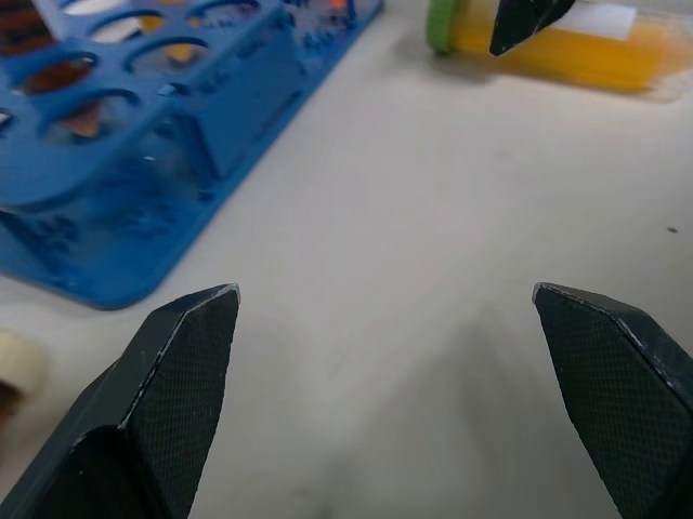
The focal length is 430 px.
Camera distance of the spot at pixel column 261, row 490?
Around 9.5 cm.
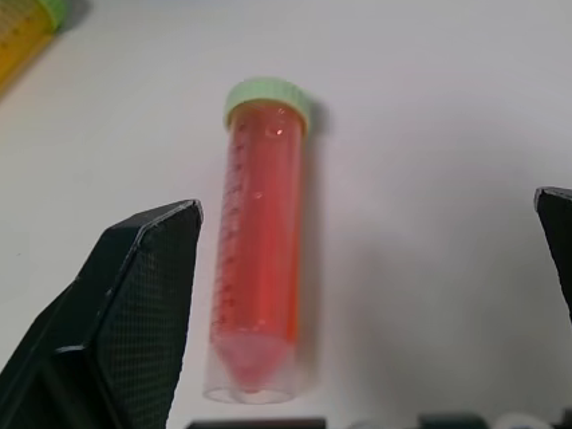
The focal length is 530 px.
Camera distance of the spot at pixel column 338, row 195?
Around 20.5 cm.
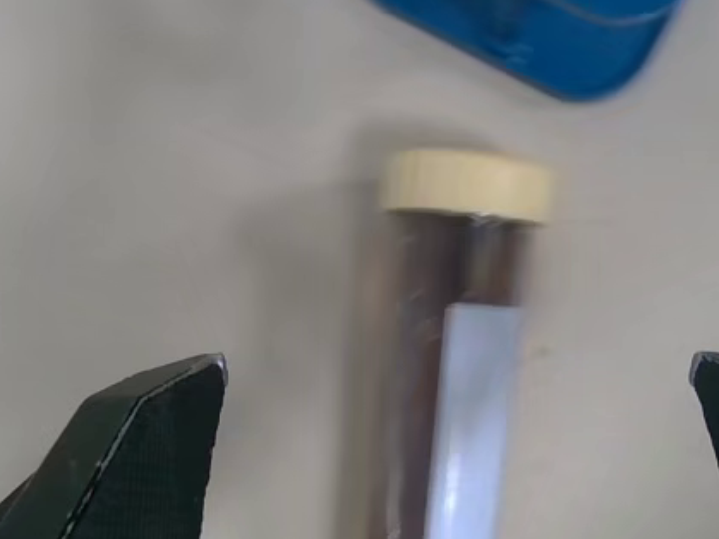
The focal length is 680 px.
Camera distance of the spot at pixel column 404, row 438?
Around 13.8 cm.
